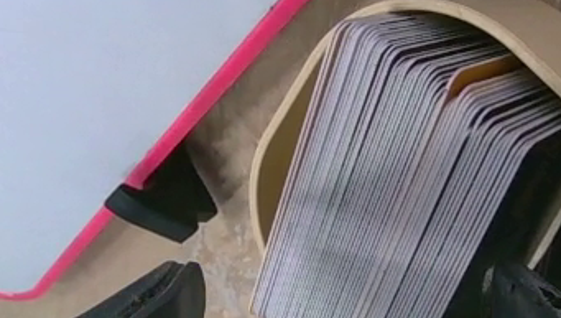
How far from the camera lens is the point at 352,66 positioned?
144mm

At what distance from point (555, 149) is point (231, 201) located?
0.498ft

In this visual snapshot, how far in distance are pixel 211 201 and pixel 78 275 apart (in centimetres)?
12.2

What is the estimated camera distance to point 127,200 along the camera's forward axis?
246 millimetres

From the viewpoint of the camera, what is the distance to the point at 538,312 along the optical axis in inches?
4.17

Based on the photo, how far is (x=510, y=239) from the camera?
6.00 inches

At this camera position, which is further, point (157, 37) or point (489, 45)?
point (157, 37)

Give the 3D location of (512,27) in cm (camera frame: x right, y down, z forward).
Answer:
(4.7, -2.7, 13.7)

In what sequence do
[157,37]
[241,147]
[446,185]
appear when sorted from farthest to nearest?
[241,147] > [157,37] > [446,185]

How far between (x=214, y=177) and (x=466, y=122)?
153 mm

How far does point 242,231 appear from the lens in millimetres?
271

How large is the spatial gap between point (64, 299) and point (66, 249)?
0.073 m

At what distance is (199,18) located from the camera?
0.193 m

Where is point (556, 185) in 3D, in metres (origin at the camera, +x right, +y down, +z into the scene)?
(0.065, 0.006, 0.159)

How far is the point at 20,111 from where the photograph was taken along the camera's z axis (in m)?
0.240

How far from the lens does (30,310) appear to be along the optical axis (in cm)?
40.1

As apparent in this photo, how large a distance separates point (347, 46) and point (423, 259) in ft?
0.154

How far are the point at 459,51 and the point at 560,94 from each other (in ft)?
0.078

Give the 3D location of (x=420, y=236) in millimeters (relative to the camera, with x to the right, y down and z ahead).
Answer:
(30, 16, 146)

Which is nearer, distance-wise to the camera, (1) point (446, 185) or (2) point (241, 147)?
(1) point (446, 185)

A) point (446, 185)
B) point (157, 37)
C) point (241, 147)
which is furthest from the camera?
point (241, 147)

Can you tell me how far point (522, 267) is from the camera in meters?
0.131
